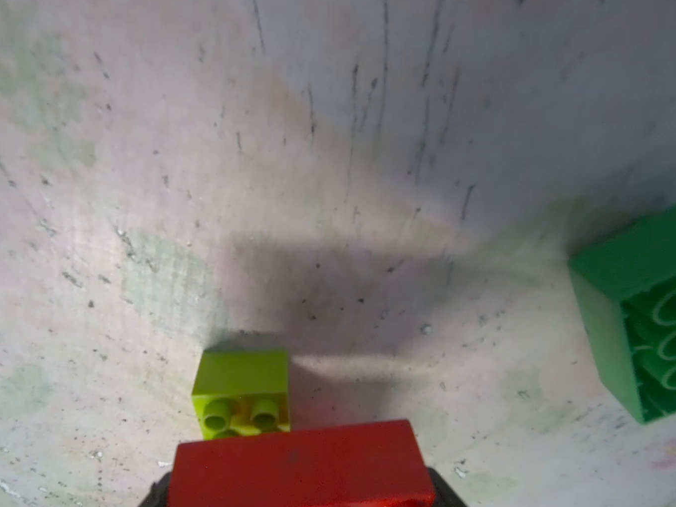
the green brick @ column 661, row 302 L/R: right
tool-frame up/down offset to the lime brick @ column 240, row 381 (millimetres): up by 11
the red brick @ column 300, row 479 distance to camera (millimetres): 78
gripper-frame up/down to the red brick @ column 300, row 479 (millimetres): up by 16
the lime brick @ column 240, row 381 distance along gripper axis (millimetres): 26
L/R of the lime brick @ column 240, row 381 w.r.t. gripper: left
